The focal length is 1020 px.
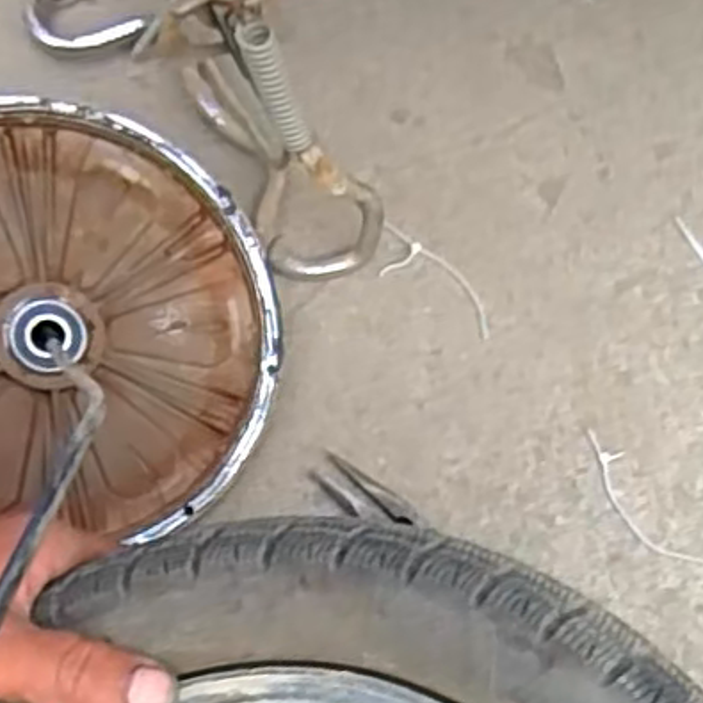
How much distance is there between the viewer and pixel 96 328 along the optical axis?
0.50 metres

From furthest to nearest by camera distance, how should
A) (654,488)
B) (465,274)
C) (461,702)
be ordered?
(465,274) → (654,488) → (461,702)

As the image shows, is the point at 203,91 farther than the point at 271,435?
Yes

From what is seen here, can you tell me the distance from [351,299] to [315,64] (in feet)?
0.48

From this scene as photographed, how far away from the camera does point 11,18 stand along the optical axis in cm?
62.1

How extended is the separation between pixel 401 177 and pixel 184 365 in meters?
0.16

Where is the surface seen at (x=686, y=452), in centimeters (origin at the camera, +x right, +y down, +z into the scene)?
(17.1, 5.2, 50.7)

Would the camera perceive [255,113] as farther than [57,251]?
Yes

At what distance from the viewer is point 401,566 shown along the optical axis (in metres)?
0.33

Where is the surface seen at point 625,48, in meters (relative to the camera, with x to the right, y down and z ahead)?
(0.161, -0.177, 0.602)

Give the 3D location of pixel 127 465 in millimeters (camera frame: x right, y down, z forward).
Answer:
(-110, 56, 505)

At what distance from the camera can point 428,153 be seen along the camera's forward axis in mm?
580

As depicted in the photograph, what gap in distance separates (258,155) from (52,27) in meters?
0.15

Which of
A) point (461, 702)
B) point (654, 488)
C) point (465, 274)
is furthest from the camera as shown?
point (465, 274)

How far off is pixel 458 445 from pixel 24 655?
0.837 ft

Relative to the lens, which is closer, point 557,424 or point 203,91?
point 557,424

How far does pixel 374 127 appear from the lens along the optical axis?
0.59 meters

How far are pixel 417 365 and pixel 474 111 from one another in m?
0.16

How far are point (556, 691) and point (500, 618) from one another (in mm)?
28

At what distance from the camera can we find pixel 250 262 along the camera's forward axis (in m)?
0.51

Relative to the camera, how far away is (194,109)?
1.959 ft

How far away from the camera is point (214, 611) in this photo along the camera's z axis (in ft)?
1.09

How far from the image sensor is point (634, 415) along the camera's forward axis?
51.5cm
